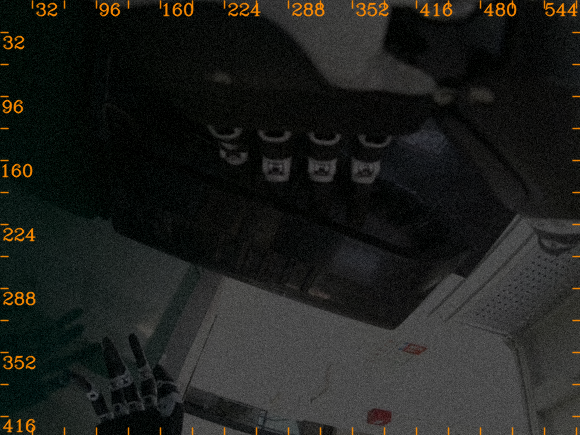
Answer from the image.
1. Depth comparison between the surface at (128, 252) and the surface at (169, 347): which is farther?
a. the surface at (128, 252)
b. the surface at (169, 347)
b. the surface at (169, 347)
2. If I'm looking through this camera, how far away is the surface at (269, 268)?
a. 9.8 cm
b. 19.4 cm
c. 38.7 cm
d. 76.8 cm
b. 19.4 cm
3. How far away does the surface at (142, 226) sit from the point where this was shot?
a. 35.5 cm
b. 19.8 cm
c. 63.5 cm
b. 19.8 cm
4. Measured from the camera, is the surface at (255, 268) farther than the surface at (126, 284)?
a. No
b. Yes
a. No
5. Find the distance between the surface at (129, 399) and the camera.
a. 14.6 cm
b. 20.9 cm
b. 20.9 cm
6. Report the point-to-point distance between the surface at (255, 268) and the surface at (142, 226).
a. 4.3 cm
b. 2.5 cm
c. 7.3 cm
c. 7.3 cm
